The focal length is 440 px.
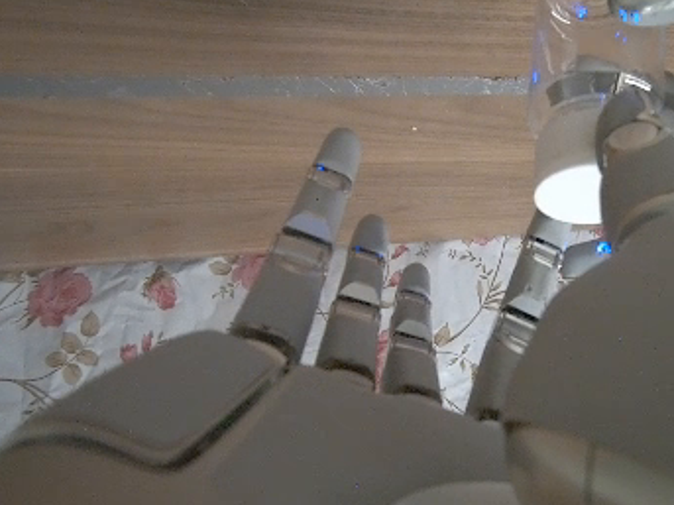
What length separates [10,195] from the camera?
0.456 meters

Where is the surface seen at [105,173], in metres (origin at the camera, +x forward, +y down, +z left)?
(0.435, -0.056, 0.178)

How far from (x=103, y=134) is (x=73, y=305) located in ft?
0.834

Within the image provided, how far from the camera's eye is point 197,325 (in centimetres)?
56.8

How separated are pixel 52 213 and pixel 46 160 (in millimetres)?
80

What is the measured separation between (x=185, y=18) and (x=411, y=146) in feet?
0.607

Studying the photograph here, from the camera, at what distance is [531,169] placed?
1.451ft

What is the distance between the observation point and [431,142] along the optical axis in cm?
40.0

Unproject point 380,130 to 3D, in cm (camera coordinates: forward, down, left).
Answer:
(38.7, -9.5, -4.0)

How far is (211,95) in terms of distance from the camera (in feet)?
1.170

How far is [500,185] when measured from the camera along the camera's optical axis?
467 millimetres

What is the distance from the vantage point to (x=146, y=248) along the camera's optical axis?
1.816 ft

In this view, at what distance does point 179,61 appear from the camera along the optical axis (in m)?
0.331

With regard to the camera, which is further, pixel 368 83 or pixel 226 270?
pixel 226 270

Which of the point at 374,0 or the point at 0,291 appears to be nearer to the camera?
the point at 374,0

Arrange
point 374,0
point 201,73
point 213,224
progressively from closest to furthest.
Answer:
1. point 374,0
2. point 201,73
3. point 213,224

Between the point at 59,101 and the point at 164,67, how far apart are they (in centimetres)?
7.7
